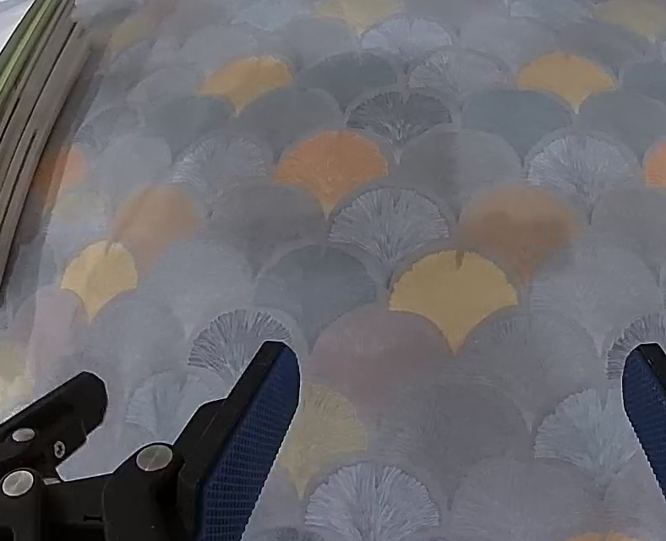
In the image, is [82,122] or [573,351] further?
[82,122]

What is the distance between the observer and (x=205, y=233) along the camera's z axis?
0.269 meters

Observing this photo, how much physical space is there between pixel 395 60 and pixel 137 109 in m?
0.171

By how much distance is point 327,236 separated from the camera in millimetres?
255

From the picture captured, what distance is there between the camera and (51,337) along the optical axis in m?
0.266

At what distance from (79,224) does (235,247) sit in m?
0.110

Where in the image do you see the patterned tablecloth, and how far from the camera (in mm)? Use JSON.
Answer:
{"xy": [452, 165], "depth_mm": 256}

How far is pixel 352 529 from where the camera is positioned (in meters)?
0.203

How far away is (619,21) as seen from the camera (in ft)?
0.905

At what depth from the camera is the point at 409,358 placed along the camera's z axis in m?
0.225

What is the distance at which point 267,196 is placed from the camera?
270mm

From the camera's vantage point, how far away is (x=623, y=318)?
8.22 inches

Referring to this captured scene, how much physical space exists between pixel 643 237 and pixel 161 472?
9.11 inches

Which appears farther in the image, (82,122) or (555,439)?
(82,122)

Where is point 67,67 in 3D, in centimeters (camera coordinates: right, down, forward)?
(-21.0, -14.2, 33.9)

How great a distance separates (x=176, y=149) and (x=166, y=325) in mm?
106

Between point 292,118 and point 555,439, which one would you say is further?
point 292,118

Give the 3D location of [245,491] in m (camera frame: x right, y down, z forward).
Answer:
(-0.018, 0.041, 0.091)
